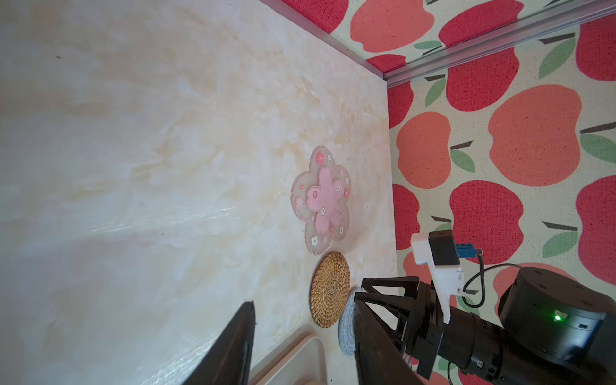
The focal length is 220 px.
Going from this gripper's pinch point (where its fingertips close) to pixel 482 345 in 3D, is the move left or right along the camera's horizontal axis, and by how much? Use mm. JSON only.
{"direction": "right", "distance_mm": 192}

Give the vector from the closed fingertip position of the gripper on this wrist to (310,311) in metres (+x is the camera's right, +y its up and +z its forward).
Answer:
(0.011, -0.117, 0.221)

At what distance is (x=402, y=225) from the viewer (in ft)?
2.075

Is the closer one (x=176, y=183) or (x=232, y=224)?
(x=176, y=183)

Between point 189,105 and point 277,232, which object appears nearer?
point 189,105

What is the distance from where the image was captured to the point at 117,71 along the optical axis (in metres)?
0.159

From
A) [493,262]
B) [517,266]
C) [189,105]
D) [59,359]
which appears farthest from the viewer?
[493,262]

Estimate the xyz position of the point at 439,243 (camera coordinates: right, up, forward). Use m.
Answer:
(0.153, -0.058, 0.241)

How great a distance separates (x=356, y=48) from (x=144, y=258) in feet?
1.658

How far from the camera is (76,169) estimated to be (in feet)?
0.464

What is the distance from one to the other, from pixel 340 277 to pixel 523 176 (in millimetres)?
448

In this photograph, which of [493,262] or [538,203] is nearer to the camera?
[538,203]

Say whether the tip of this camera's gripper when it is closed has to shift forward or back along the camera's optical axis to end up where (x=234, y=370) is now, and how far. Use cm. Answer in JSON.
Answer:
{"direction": "back", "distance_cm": 2.5}

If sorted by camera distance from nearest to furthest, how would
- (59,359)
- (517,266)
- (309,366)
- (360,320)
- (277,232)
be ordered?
(360,320) → (59,359) → (277,232) → (309,366) → (517,266)

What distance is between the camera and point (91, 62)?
0.149 meters

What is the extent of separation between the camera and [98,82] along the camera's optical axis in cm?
15.1

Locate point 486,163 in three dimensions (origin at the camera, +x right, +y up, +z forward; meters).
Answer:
(0.424, 0.054, 0.496)

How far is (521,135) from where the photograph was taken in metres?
0.454

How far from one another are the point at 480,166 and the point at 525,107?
0.429 ft

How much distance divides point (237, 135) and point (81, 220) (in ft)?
0.454

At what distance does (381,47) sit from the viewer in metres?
0.469

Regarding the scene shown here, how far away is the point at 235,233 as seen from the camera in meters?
0.227

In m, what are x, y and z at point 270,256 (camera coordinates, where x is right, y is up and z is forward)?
(-0.040, -0.077, 0.262)

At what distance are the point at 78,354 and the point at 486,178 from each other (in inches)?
26.99

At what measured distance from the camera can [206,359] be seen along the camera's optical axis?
2.50 inches

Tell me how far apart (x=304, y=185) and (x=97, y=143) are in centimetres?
21.8

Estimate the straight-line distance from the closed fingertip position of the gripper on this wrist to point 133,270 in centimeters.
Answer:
14.3
